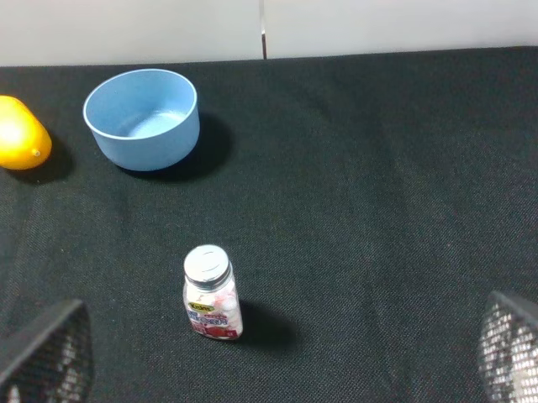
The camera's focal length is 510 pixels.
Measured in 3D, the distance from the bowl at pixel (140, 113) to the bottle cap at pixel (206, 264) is twenty-seven centimetres.
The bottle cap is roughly three centimetres across.
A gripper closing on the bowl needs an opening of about ten centimetres.
